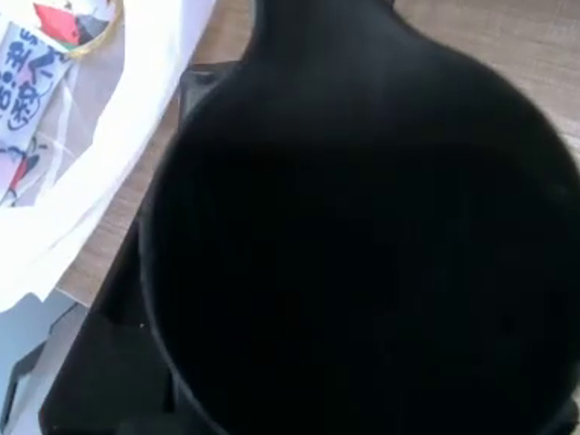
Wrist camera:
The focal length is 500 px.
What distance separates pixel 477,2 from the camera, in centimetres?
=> approx. 30.3 centimetres
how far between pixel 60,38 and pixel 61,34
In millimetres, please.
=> approx. 6 millimetres
